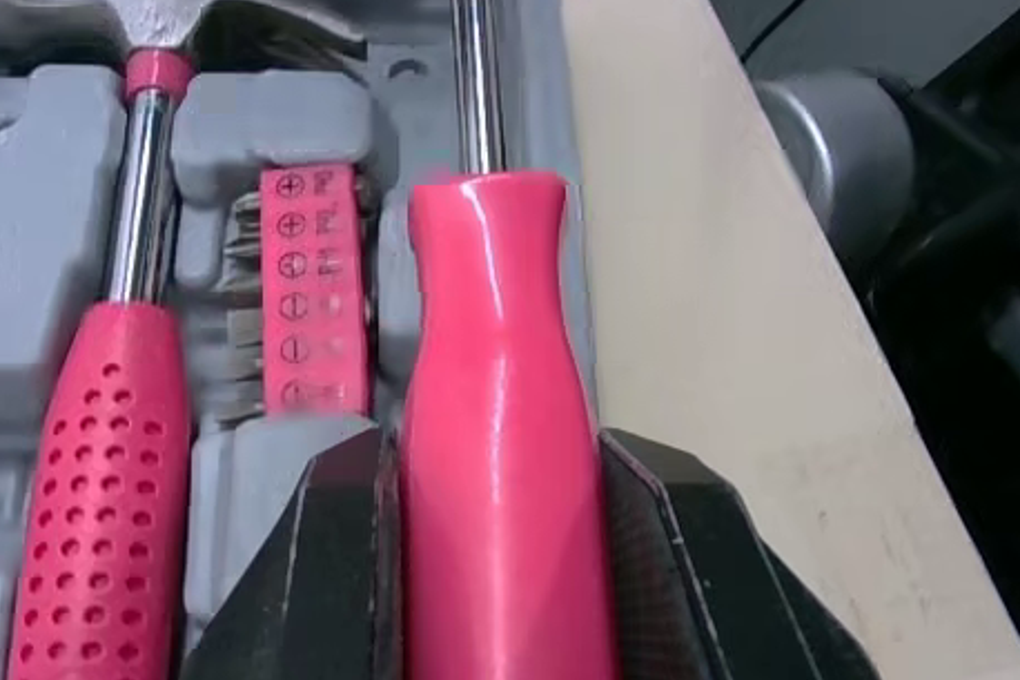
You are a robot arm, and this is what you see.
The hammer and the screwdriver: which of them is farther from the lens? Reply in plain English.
When the hammer and the screwdriver are compared by camera distance, the farther is the hammer.
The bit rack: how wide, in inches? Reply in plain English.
From the image, the width of the bit rack is estimated at 0.6 in.
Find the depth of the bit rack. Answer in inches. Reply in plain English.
From the look of it, the bit rack is 5.2 in from the camera.
